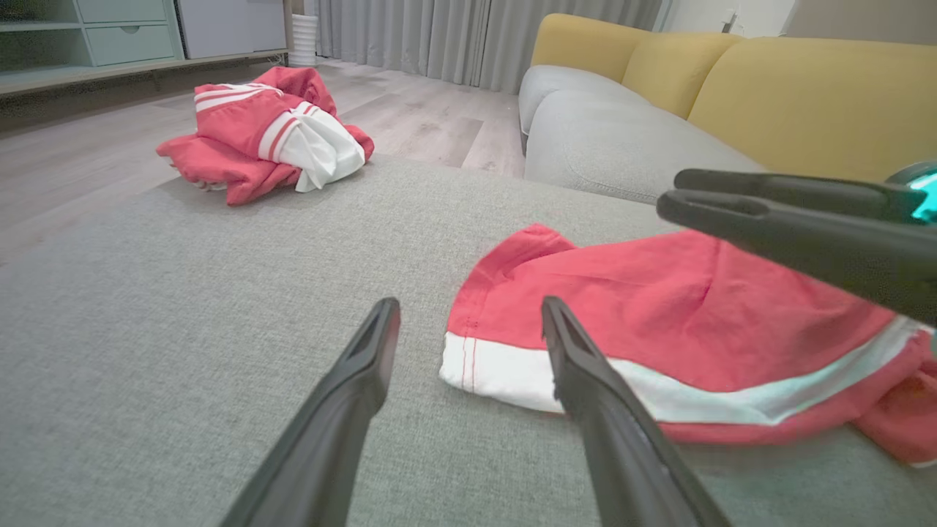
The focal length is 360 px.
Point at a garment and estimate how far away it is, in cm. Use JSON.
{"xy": [271, 141], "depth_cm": 28.5}
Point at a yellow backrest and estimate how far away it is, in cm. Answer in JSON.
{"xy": [821, 103], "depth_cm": 80.2}
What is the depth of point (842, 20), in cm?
110.6
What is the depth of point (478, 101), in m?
2.774
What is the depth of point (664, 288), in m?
0.226
